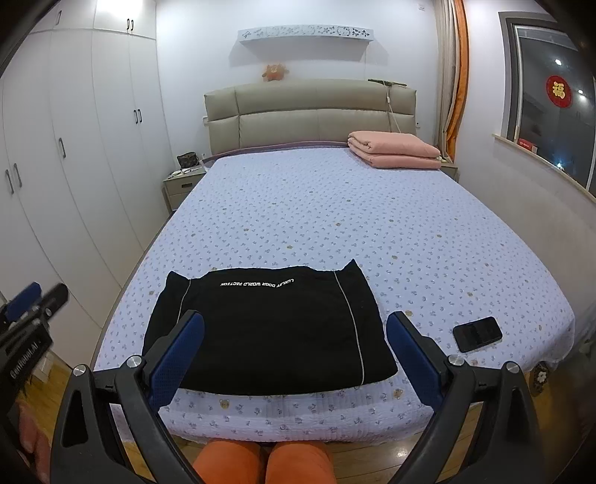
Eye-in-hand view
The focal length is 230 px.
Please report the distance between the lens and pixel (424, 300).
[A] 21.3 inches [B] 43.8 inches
A
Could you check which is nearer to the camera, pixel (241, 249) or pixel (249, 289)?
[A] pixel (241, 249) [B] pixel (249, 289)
B
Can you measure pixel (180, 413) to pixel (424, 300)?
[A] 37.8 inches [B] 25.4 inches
B
